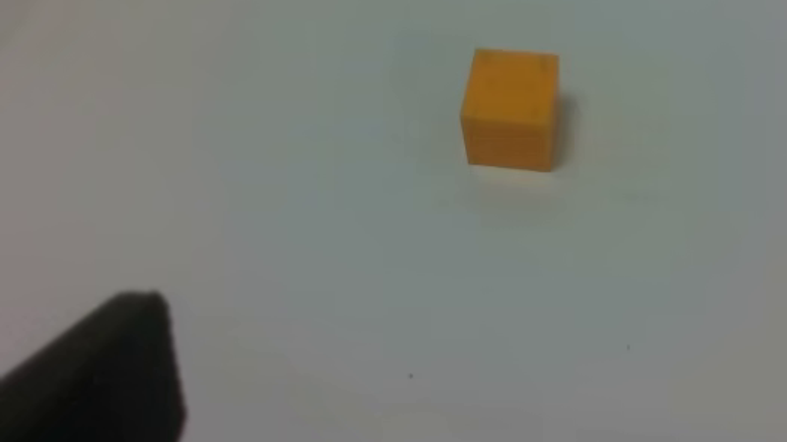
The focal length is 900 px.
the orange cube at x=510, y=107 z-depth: 39.0 centimetres
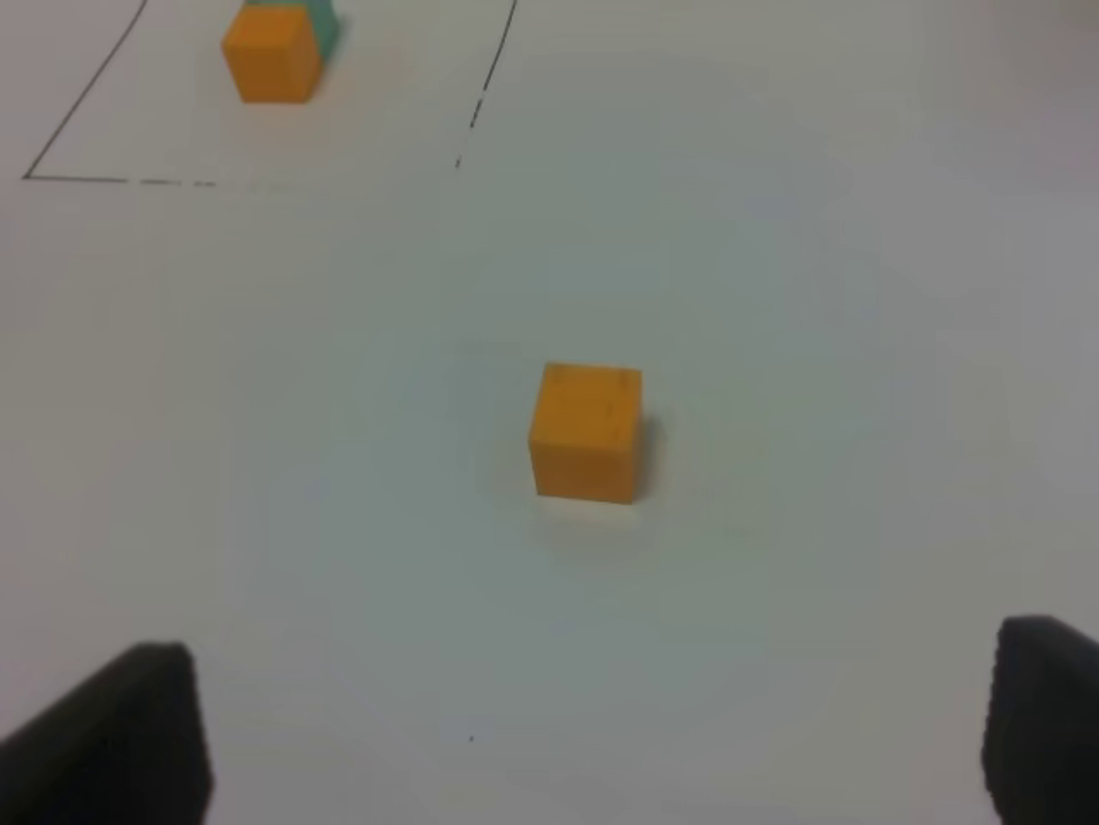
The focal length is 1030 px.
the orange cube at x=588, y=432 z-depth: 38.9 centimetres
